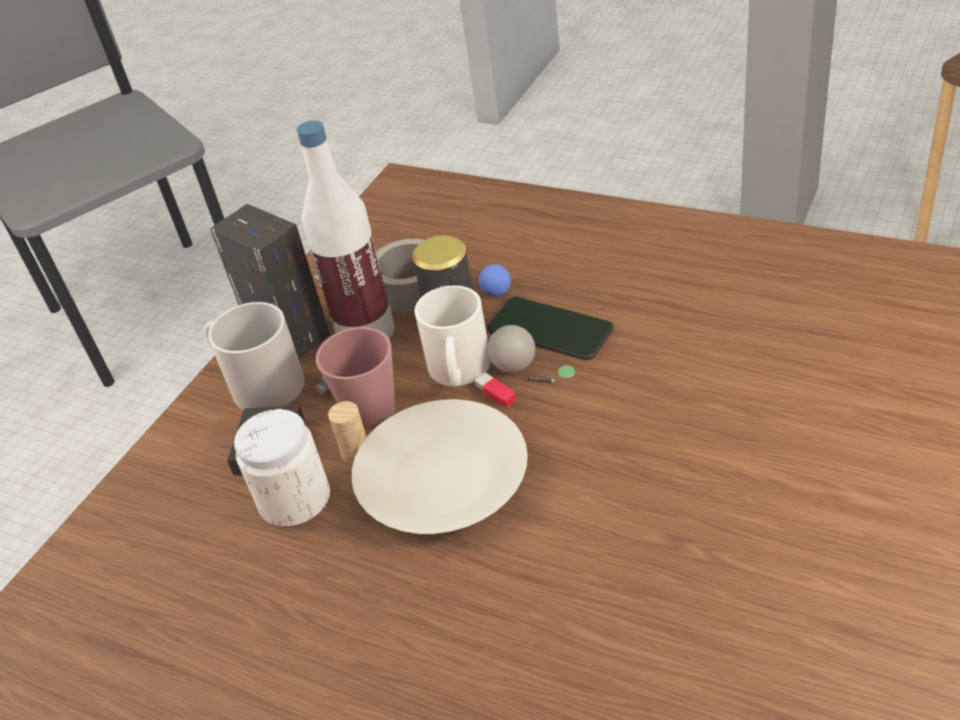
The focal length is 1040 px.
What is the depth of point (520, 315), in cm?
132.4
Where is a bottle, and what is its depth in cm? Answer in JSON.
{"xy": [341, 241], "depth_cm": 121.4}
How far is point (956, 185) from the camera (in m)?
2.572
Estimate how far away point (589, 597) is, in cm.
101.2
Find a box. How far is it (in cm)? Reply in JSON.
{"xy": [272, 271], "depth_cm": 123.8}
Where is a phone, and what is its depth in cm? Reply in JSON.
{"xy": [555, 327], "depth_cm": 129.8}
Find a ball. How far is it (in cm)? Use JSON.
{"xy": [511, 348], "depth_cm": 122.1}
